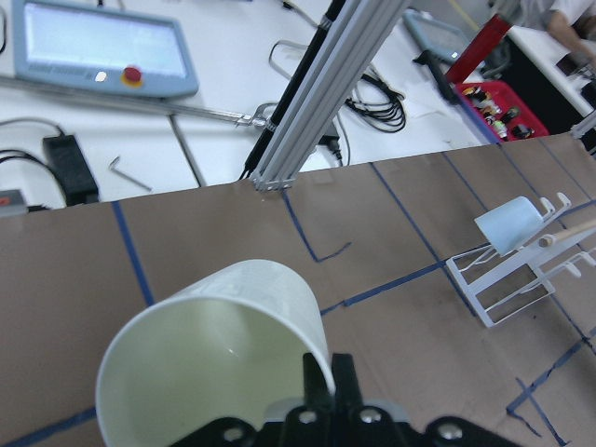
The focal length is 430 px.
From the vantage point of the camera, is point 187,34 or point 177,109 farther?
point 187,34

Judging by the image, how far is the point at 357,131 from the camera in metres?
1.023

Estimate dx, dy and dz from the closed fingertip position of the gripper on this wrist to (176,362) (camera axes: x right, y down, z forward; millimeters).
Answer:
(-66, 2, 26)

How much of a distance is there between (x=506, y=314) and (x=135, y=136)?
0.714 m

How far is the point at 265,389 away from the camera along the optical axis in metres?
0.196

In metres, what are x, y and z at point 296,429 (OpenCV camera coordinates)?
(-0.001, 0.051, 0.108)

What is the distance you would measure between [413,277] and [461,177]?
35.4 centimetres

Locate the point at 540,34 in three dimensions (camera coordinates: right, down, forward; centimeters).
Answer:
(122.3, -97.0, 219.0)

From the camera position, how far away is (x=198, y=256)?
56.7cm

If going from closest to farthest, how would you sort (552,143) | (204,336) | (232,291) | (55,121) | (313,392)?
(313,392), (232,291), (204,336), (55,121), (552,143)

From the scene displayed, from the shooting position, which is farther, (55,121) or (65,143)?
(55,121)

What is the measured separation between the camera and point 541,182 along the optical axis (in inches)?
43.90

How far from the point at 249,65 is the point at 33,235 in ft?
2.119

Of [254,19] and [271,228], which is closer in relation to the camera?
[271,228]

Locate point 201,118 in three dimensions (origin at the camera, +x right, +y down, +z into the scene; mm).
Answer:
(-188, -203, 824)

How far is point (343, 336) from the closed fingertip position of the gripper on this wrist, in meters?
0.446

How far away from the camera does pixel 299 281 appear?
0.674 ft

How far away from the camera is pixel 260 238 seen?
62.5 cm

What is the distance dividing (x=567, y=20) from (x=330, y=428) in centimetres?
280.5

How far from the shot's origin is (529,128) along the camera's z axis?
138.8 centimetres

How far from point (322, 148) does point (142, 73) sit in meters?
0.382

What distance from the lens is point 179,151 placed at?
2.463ft

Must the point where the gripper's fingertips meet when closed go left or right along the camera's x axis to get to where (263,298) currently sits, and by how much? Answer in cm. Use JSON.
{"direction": "left", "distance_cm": 2.5}

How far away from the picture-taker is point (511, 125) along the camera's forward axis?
4.518 feet

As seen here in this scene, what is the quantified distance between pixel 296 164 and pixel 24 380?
0.426 meters

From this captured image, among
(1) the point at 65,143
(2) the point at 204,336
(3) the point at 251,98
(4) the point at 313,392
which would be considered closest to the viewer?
(4) the point at 313,392

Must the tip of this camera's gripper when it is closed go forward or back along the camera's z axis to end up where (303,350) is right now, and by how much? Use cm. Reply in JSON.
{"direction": "forward", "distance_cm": 3.9}
